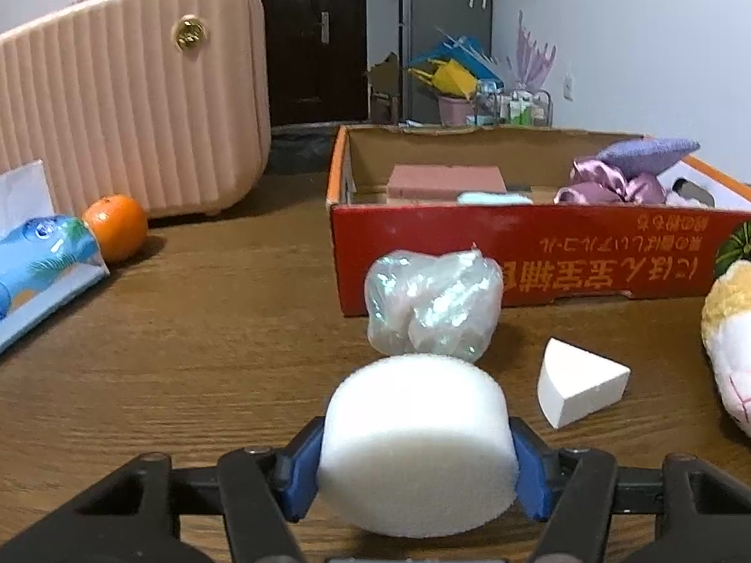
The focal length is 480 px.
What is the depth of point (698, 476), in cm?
8.6
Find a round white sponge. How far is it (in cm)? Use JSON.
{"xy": [416, 439], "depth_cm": 11.6}
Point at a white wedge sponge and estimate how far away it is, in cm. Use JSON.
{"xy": [577, 384], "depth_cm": 20.7}
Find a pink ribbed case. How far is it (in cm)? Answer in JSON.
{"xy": [92, 88], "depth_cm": 32.5}
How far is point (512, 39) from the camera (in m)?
2.266
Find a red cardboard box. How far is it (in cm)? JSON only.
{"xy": [552, 251], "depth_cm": 27.4}
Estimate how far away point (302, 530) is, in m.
0.166
